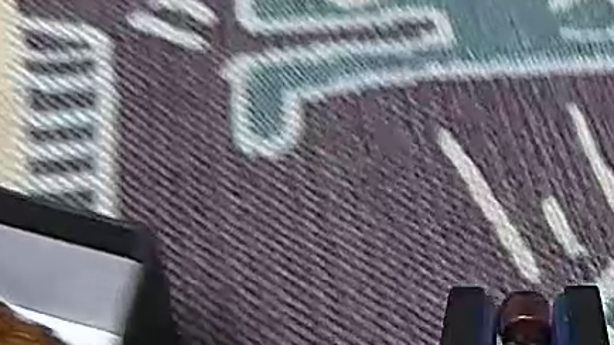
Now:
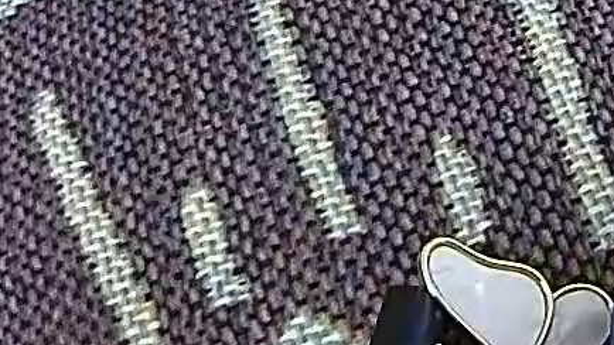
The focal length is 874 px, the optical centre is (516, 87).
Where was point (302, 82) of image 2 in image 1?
[601, 159]
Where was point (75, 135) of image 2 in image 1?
[471, 157]
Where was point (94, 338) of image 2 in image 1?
[496, 262]
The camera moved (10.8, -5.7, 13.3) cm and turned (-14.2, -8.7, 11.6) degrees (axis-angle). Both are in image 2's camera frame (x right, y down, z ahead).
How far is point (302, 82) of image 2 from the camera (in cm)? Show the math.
Match in image 1: (601, 159)
Lens distortion: small
Without the rotation = (601, 159) rotated by (14.2, 8.7, -11.6) degrees = (731, -92)
Parallax in x = 731 − 302 = 429 px
Pixels from centre = 731 − 516 = 215 px
Depth = (focal length × move right − pixels from centre × move ahead) / parallax = (874 × 10.8 − 215 × 13.3) / 429 = (9439.2 − 2859.5) / 429 = 6579.7 / 429 = 15.3 cm
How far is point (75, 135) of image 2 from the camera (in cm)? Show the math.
Match in image 1: (471, 157)
Lens distortion: too large to triangulate
Depth by eye ≈ 14.8 cm
